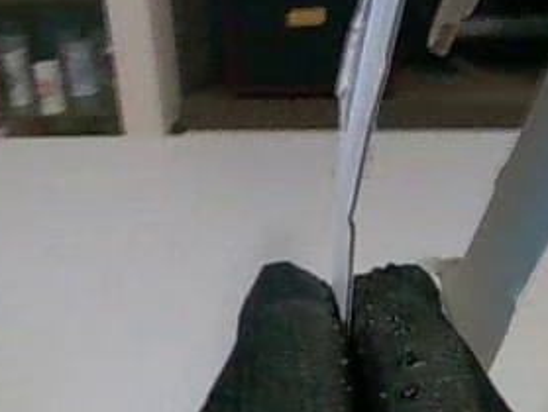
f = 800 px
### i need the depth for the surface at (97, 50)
125.4 cm

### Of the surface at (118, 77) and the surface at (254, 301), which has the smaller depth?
the surface at (254, 301)

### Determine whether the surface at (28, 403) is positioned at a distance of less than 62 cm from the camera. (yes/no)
yes

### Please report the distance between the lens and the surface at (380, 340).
7.7 cm

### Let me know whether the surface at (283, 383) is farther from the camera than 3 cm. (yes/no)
yes

